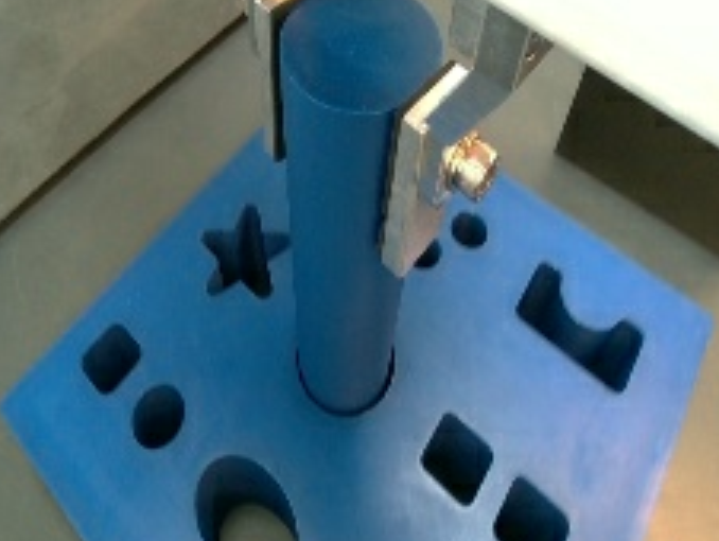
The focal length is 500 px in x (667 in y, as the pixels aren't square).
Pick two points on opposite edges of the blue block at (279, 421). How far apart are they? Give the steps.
Physical size ≈ 27.3 cm
Opposite edges: (17, 385), (660, 475)
Size in the image = √((660 − 17)² + (475 − 385)²) = 649 px
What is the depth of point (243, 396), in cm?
21.6
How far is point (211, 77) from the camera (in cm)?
39.4
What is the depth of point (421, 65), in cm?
12.1
